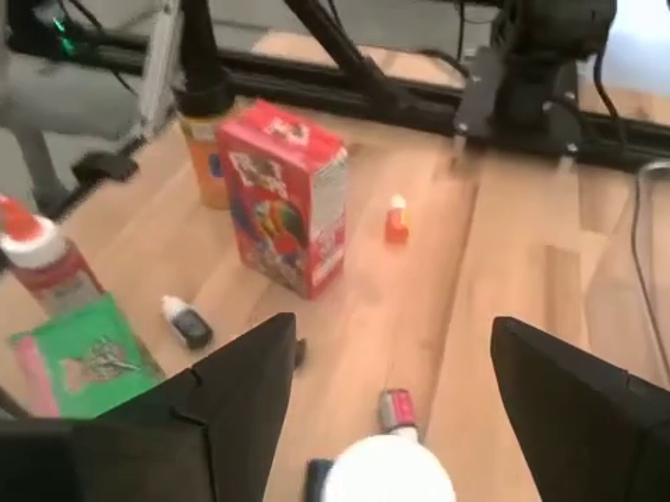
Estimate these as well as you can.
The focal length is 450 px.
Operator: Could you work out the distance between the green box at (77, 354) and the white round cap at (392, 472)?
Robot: 12.1 cm
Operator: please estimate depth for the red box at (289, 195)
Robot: 27.7 cm
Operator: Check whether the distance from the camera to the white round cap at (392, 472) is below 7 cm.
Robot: no
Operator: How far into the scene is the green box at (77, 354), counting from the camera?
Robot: 17.0 cm
